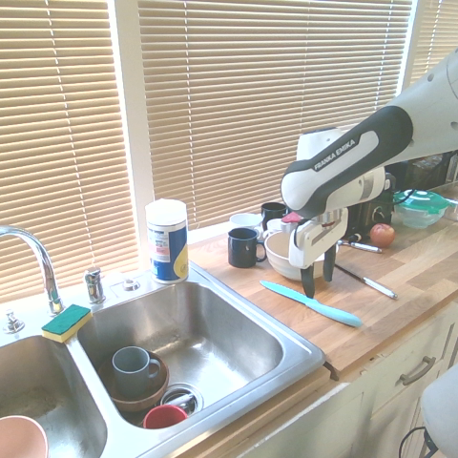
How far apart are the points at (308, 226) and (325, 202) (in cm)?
14.2
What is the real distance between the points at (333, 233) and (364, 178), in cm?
20.9
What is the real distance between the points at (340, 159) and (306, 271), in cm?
30.8
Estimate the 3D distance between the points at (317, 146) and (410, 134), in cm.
24.3
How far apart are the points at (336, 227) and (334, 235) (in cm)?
1.7
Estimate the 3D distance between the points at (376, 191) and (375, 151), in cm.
17.8
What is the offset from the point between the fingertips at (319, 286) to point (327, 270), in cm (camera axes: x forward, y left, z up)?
1.6, -2.5, 3.4
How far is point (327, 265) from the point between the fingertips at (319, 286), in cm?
5.2
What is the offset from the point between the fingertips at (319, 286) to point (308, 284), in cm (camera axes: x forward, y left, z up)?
-4.8, 4.0, 1.1
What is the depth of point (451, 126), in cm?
43.3
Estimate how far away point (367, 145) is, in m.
0.50
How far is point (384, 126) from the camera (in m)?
0.47
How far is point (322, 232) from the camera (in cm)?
77.7
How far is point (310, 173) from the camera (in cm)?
59.1
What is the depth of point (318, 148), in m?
0.69
